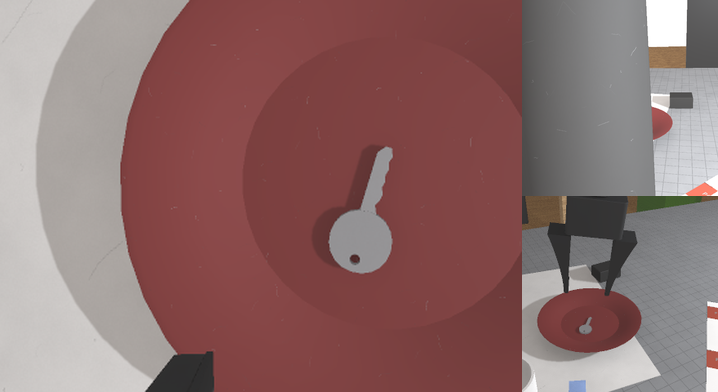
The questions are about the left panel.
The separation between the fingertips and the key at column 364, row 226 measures 0.08 m.
